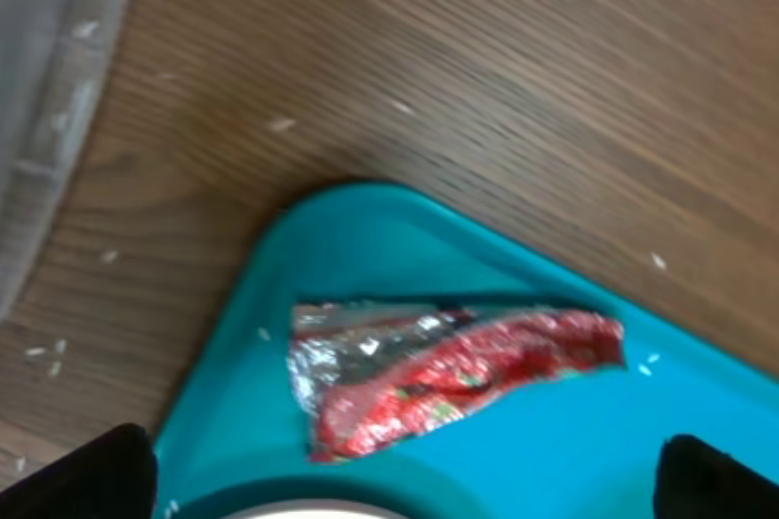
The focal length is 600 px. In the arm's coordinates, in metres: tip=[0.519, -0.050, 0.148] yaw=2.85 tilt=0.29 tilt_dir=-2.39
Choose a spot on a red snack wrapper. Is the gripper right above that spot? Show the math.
Red snack wrapper: pixel (399, 366)
Where the gripper would land: (349, 255)
Offset right in the image ≈ 0.016 m
Offset up in the image ≈ -0.037 m
Image right, in the arm's axes = (cos(yaw), sin(yaw)) = (cos(2.85), sin(2.85)) = (-0.958, 0.287)
Image up, in the arm's axes = (-sin(yaw), cos(yaw)) = (-0.287, -0.958)
Move = offset right * image right + offset up * image up = 0.016 * (-0.958, 0.287) + (-0.037) * (-0.287, -0.958) = (-0.005, 0.040) m
New position = tip + move = (0.519, -0.050) + (-0.005, 0.040) = (0.514, -0.010) m
Distance to move = sqrt((-0.005)^2 + 0.040^2) = 0.040 m
Lined up (within 0.02 m)? 0.040 >= 0.02, so no
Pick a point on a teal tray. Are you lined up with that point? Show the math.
Teal tray: pixel (523, 482)
Where the gripper would land: (349, 255)
Offset right in the image ≈ 0.077 m
Offset up in the image ≈ -0.108 m
Image right, in the arm's axes = (cos(yaw), sin(yaw)) = (cos(2.85), sin(2.85)) = (-0.958, 0.287)
Image up, in the arm's axes = (-sin(yaw), cos(yaw)) = (-0.287, -0.958)
Move = offset right * image right + offset up * image up = 0.077 * (-0.958, 0.287) + (-0.108) * (-0.287, -0.958) = (-0.043, 0.126) m
New position = tip + move = (0.519, -0.050) + (-0.043, 0.126) = (0.476, 0.076) m
Distance to move = sqrt((-0.043)^2 + 0.126^2) = 0.133 m
Lined up (within 0.02 m)? 0.133 >= 0.02, so no
